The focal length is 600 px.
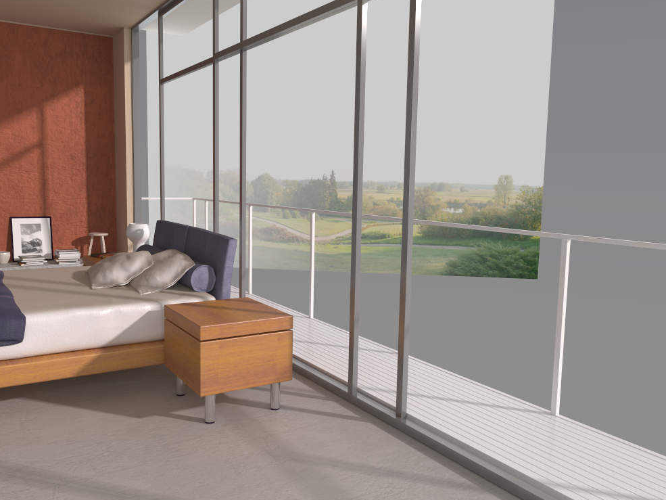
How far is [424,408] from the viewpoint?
3388 mm

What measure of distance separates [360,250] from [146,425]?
1539 millimetres

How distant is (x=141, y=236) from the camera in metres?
5.60

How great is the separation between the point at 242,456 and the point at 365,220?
21459 millimetres

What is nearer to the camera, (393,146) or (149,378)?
(149,378)

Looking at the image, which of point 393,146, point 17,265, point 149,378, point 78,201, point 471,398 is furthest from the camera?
point 393,146

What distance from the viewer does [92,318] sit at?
3562mm

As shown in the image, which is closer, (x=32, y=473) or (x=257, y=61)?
(x=32, y=473)

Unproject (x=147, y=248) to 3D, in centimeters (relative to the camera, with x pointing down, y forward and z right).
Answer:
(-1, 505, -156)

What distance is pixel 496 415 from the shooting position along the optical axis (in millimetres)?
3320

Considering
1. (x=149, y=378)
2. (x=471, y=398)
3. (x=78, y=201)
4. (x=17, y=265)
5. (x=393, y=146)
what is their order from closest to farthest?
(x=471, y=398), (x=149, y=378), (x=17, y=265), (x=78, y=201), (x=393, y=146)

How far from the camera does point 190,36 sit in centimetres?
2423

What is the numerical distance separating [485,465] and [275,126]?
22.5 metres

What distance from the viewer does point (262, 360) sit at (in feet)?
11.2

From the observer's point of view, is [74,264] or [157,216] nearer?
[74,264]

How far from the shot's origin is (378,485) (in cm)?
267

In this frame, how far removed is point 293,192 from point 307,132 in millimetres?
2474

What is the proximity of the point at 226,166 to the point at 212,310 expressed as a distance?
21725 mm

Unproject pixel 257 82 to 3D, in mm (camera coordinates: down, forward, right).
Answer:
(-6740, 24114, -3016)

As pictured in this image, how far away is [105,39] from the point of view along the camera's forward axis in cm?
777

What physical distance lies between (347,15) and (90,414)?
2247cm

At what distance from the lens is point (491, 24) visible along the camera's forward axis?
2280 centimetres

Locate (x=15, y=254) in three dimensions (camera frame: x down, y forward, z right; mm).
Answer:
(58, 7395, -3913)
